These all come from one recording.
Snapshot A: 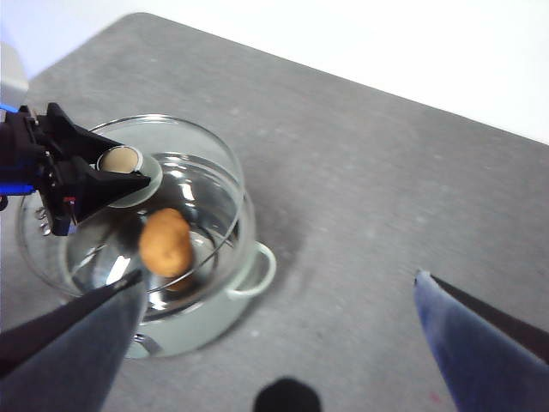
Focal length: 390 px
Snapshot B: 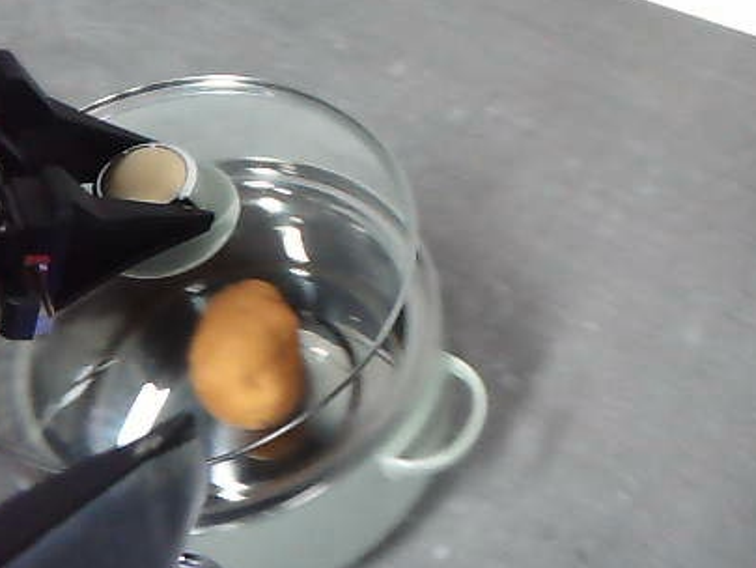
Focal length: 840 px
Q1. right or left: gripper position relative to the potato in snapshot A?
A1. Right.

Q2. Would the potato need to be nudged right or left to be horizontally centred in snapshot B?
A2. Right.

